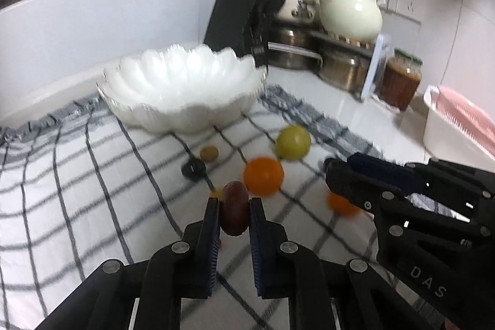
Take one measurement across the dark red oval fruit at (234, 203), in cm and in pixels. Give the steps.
Real size ~ 3.0 cm
Edge pixels: (234, 181), (234, 236)
Size in the image = 236 - 181 = 55 px
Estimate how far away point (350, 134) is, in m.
0.351
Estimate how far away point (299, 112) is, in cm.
40.5
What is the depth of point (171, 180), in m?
0.259
